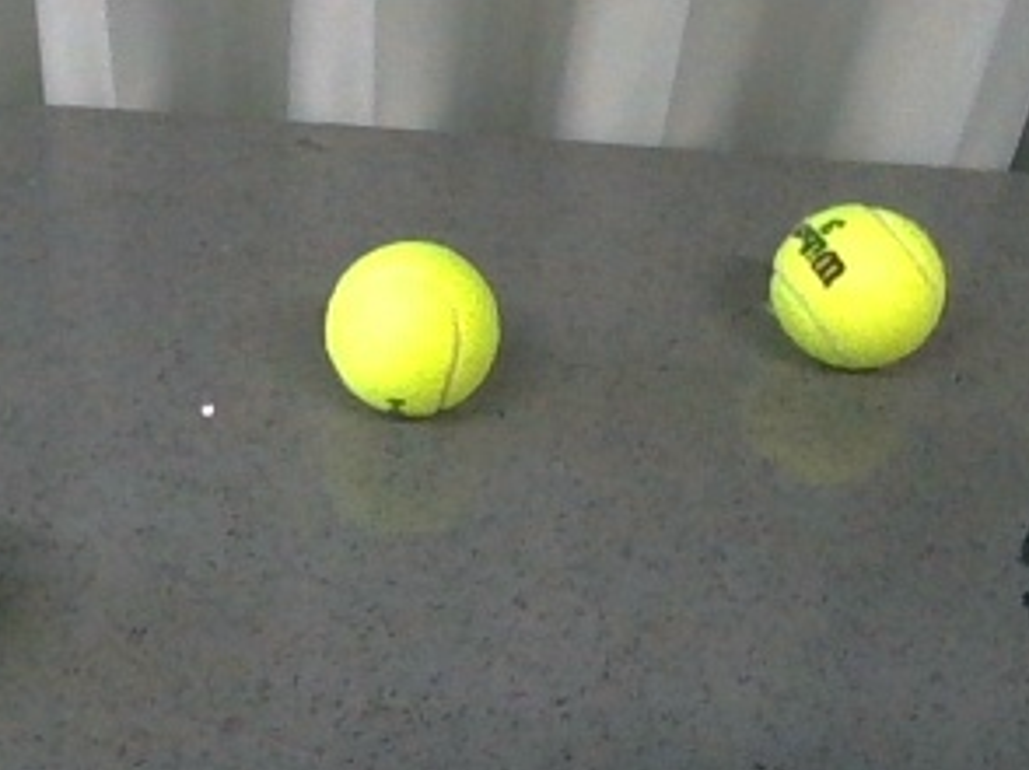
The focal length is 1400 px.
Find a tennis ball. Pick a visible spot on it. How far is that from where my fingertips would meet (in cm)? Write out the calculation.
Where the fingertips would meet: pixel (446, 531), depth ≈ 10.2 cm
Tennis ball: pixel (414, 306), depth ≈ 52.3 cm
Forward = object depth - fingertip depth = 52.3 - 10.2 = 42.1 cm
Right of the fingertips ≈ 2.5 cm
Down from the fingertips ≈ 0.4 cm
Total distance = √(forward² + right² + down²) = √(42.1² + 2.5² + 0.4²) = 42.2 cm
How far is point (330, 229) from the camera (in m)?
0.675
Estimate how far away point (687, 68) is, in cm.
73.9
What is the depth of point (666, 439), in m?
0.552
